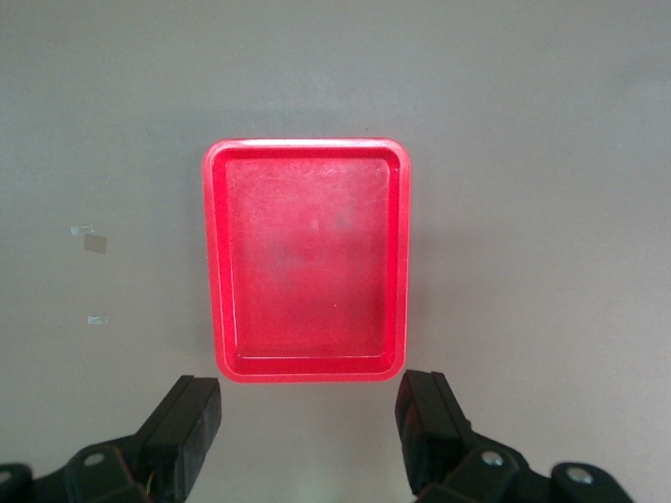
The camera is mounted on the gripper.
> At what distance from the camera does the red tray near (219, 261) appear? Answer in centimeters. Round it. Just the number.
54
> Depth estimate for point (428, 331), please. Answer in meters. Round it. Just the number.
0.59
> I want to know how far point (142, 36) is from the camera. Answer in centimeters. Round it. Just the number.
51
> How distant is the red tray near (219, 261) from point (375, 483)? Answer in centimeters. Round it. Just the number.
43
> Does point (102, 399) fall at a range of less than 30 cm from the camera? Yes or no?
No.
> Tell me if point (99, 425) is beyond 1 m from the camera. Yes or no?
No.
